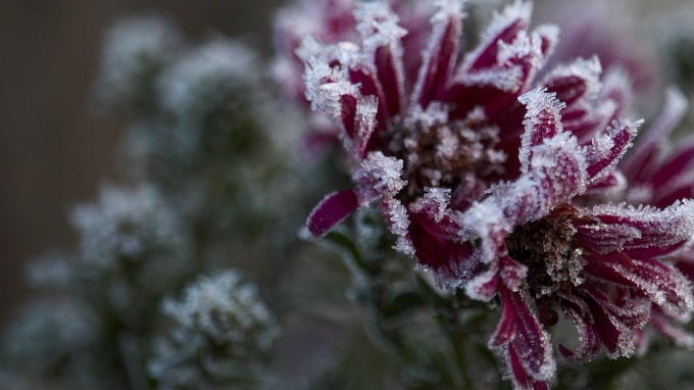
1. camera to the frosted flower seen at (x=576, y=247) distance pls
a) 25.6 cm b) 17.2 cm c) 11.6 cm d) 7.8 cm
b
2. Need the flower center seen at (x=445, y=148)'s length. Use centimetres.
1.6 cm
